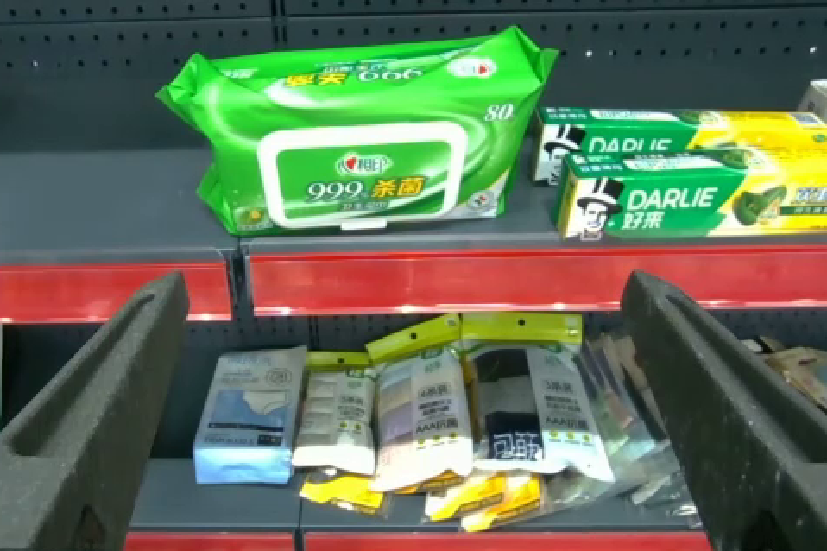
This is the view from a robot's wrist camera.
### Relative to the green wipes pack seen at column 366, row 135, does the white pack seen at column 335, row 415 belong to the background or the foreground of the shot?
the background

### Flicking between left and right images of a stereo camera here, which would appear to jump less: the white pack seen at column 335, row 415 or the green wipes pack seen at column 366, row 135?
the white pack

